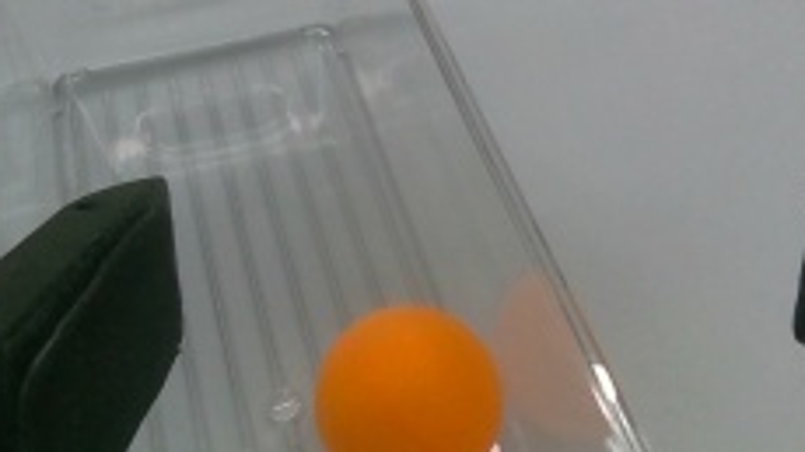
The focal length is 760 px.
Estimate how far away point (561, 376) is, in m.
0.20
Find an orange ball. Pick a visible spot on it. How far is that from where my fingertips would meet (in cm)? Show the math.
Where the fingertips would meet: pixel (478, 219), depth ≈ 11.4 cm
Orange ball: pixel (411, 383), depth ≈ 15.3 cm
Forward = object depth - fingertip depth = 15.3 - 11.4 = 3.9 cm
Right of the fingertips ≈ -1.0 cm
Down from the fingertips ≈ 3.6 cm
Distance = √(forward² + right² + down²) = √(3.9² + (-1.0)² + 3.6²) = 5.4 cm
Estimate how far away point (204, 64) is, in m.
0.25
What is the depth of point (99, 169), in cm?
22.3
